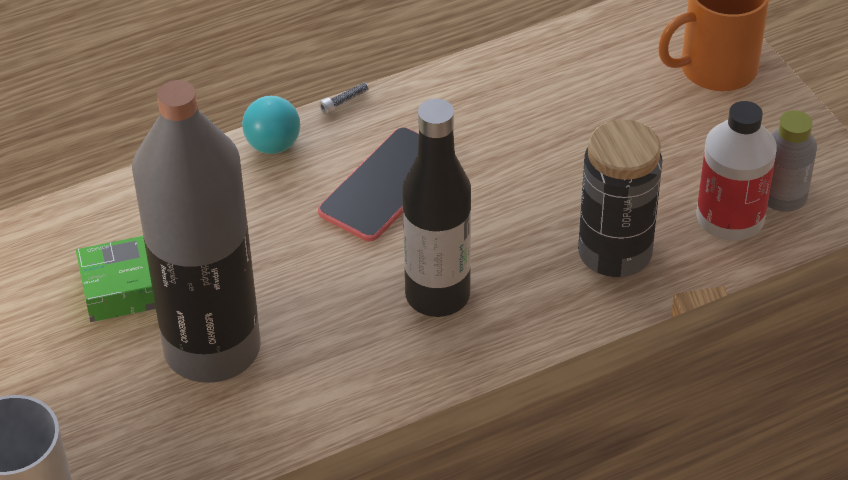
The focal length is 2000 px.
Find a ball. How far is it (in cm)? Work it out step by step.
Pixel: (271, 124)
Edge pixels: (251, 104), (291, 145)
Size in the image = sqrt((291 - 251)^2 + (145 - 104)^2) = 57 px
True size: about 5.5 cm
Depth = focal length * true size / size in the image = 2000 * 5.5 / 57 = 193.0 cm
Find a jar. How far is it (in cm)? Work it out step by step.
Pixel: (619, 198)
Edge pixels: (582, 195), (657, 201)
Size in the image = sqrt((657 - 582)^2 + (201 - 195)^2) = 75 px
True size: about 6.7 cm
Depth = focal length * true size / size in the image = 2000 * 6.7 / 75 = 178.7 cm
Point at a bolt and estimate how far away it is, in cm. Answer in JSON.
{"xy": [342, 98], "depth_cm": 199.9}
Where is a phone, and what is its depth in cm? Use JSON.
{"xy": [373, 188], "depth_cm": 191.8}
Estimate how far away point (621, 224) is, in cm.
178.8
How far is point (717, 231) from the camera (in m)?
1.88
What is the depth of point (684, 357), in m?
1.23
